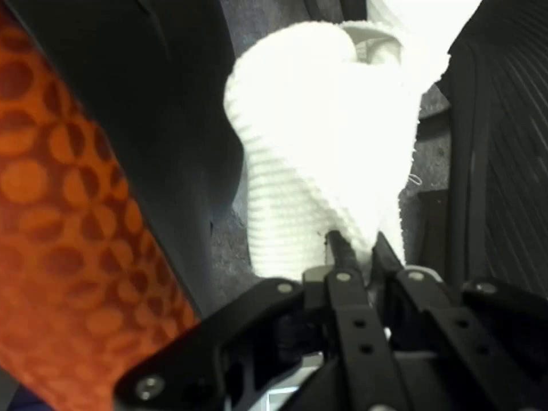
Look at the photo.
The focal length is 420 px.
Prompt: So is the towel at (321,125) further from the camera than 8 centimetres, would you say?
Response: Yes

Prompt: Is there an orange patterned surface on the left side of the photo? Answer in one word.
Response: Yes

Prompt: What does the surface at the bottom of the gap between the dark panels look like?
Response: Dark grey and speckled

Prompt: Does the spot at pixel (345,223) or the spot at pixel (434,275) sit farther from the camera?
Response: The spot at pixel (345,223)

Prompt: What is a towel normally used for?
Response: A towel is normally used for drying or wiping things.

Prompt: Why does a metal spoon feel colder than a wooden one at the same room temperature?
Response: Metal conducts heat away from your hand faster than wood does.

